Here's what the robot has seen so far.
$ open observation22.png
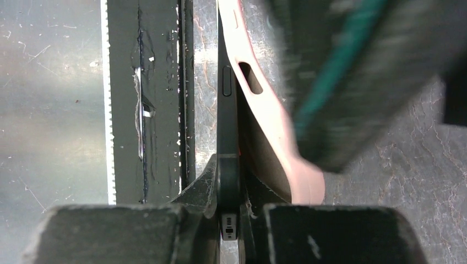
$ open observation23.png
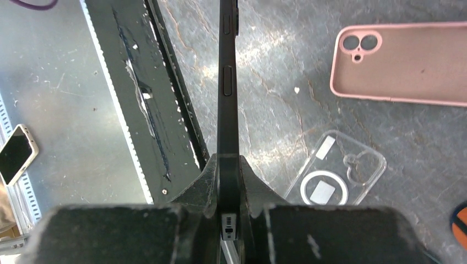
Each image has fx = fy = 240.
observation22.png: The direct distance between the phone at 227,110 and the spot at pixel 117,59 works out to 32.6 centimetres.
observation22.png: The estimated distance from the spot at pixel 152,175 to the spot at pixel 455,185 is 38.9 centimetres.
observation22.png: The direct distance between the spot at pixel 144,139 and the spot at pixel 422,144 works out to 36.4 centimetres.
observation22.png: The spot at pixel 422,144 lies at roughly 27.5 centimetres from the camera.
